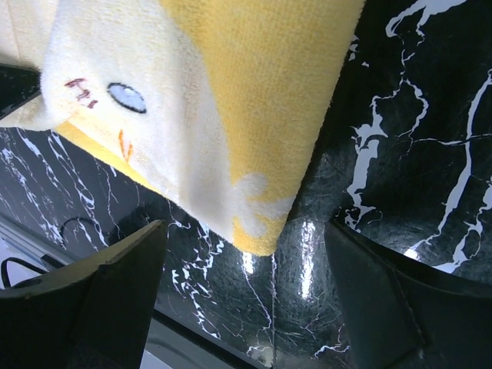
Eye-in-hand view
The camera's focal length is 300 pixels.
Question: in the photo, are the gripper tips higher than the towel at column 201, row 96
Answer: No.

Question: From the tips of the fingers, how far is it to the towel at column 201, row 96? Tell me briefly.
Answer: 7 centimeters in a straight line.

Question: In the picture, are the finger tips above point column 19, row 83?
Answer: No.

